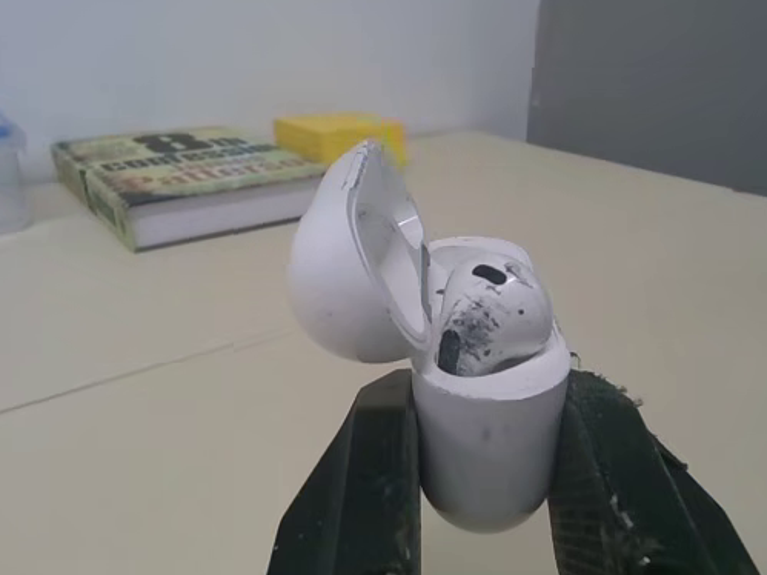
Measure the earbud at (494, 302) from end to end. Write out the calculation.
Real size ≈ 1.6 cm
Endpoints: (494, 254), (494, 372)
Apparent size = 372 - 254 = 118 px
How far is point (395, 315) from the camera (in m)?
0.072
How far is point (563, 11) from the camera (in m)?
0.826
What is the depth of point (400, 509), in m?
0.063
